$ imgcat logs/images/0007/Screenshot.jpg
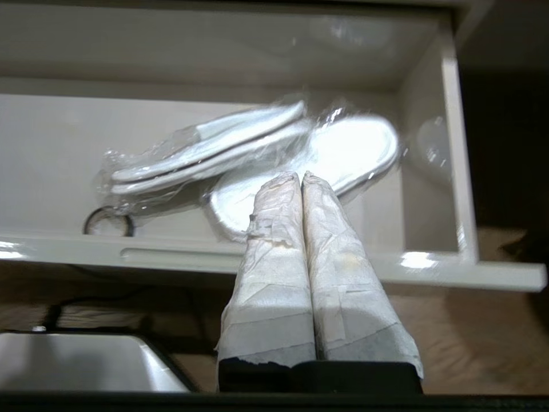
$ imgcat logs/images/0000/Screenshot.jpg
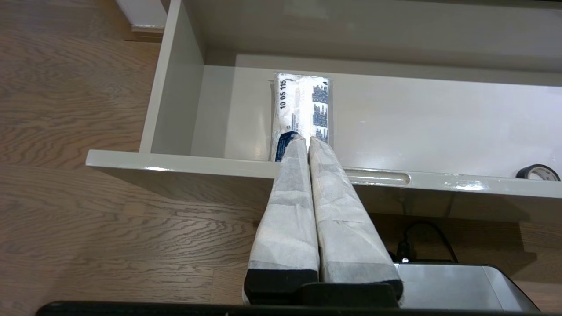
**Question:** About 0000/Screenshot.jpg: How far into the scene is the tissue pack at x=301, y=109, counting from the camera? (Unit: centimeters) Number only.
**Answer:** 51.0

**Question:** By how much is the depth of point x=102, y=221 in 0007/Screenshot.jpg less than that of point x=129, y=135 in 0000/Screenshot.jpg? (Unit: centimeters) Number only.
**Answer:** 47.0

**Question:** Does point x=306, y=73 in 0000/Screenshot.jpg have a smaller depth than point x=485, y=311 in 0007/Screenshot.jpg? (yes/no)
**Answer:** yes

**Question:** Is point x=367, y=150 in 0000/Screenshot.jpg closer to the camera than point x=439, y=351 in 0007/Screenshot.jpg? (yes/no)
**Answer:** yes

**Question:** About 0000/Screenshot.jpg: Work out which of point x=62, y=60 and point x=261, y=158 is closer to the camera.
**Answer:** point x=261, y=158

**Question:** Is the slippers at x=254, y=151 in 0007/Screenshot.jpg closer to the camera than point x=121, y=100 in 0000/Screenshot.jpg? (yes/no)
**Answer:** yes

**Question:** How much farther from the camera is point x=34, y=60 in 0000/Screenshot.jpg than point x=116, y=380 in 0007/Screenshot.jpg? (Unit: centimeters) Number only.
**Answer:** 49.3

